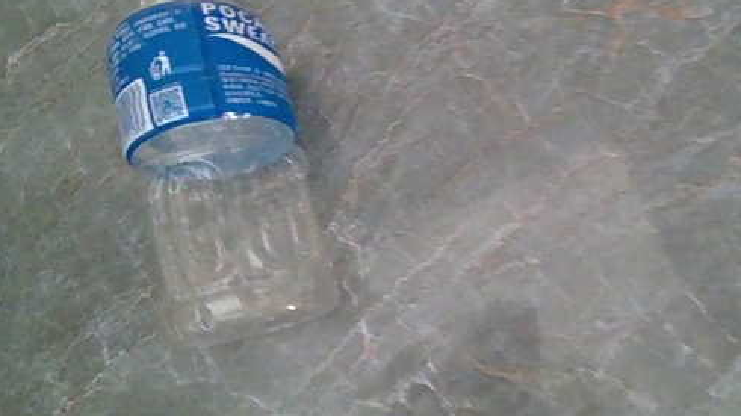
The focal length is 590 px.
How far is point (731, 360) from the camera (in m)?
0.228
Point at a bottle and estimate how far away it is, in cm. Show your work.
Pixel: (207, 120)
Edge pixels: (124, 153), (294, 113)
Apparent size = sqrt((294 - 124)**2 + (153 - 113)**2) = 175 px
Actual size ~ 6.2 cm
Depth = focal length * actual size / apparent size = 590 * 6.2 / 175 = 20.9 cm
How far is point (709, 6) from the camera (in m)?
0.249
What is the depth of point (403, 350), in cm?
24.3
